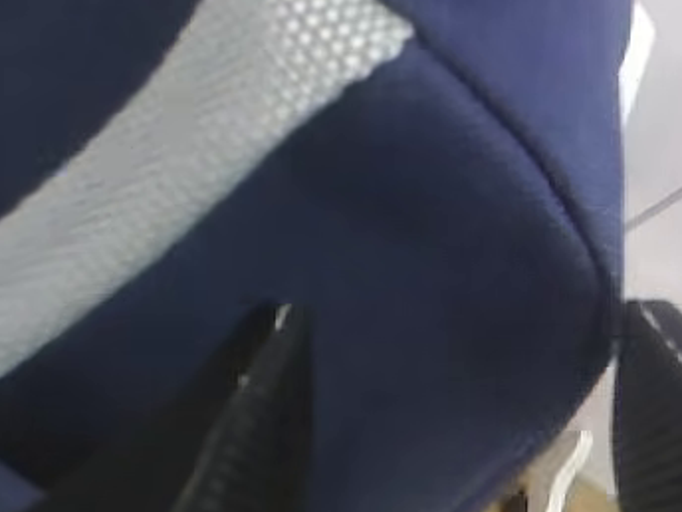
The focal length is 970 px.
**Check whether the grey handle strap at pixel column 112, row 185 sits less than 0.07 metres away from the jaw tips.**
Yes.

